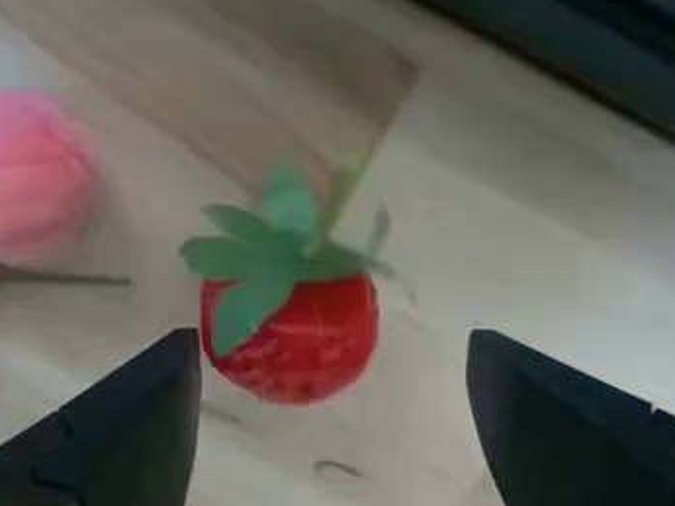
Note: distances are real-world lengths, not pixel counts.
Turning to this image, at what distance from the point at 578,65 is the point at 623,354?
6.2 centimetres

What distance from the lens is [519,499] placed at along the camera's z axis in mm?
92

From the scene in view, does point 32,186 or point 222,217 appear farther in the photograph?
point 222,217

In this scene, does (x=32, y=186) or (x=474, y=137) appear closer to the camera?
(x=32, y=186)

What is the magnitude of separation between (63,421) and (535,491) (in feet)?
0.201

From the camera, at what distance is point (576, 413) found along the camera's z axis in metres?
0.077

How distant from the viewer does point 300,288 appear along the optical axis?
0.371 ft

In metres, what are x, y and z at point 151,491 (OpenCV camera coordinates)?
(-0.023, 0.029, 0.076)

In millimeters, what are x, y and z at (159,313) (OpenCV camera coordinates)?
(-36, 12, 127)

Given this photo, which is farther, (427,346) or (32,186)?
(427,346)

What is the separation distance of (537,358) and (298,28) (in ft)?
0.228

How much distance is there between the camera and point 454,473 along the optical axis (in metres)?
0.139

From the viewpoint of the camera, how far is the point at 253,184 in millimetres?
121

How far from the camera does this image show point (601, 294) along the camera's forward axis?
0.130 meters

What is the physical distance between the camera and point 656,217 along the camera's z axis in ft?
0.415

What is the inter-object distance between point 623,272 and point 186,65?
93 mm

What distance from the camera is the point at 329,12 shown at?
0.114 metres

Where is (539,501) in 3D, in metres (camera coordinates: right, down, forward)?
(0.027, 0.033, 0.086)

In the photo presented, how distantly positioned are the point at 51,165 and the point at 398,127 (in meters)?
0.061

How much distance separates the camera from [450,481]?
139 millimetres
